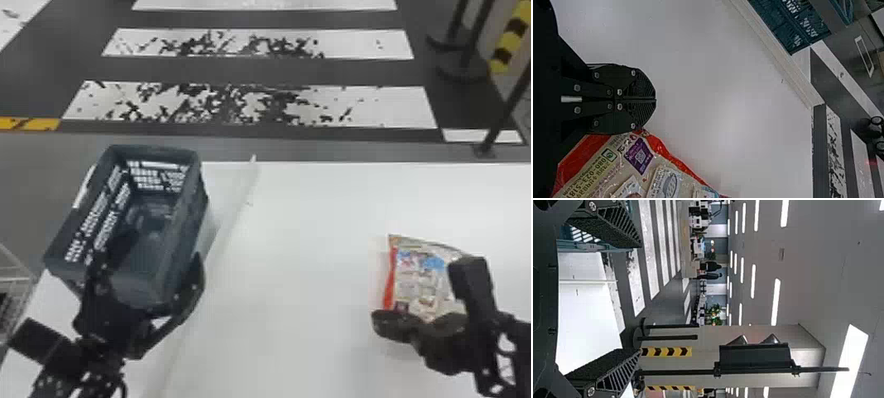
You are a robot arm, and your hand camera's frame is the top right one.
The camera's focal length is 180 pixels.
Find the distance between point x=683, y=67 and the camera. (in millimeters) 297 mm
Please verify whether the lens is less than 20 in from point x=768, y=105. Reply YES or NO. YES
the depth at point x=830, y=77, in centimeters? 288.7 cm
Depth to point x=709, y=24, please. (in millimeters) 364 mm
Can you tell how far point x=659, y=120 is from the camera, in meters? 0.246 m
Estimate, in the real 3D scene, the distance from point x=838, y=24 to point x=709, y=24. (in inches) 12.0 in
